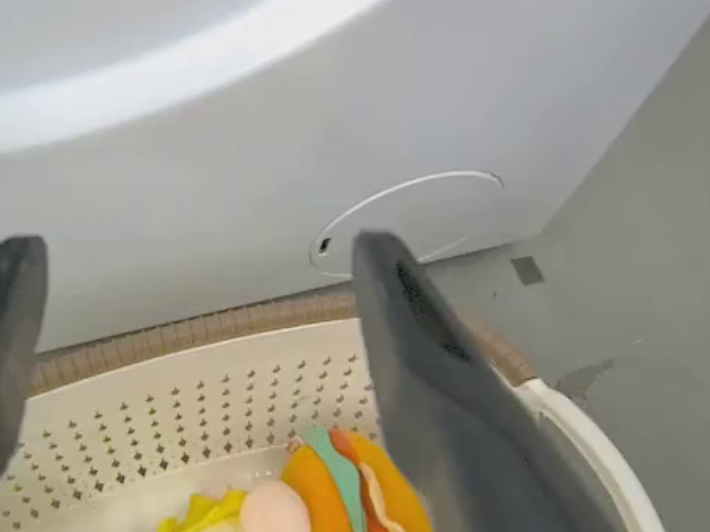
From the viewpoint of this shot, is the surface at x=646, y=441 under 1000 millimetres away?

Yes.

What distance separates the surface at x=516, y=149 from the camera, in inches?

15.9 inches.

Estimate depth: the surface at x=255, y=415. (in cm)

40.7 centimetres.

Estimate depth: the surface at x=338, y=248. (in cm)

44.1 centimetres.

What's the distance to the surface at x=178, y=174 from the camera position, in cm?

31.9 centimetres.

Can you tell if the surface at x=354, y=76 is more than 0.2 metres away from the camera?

Yes.

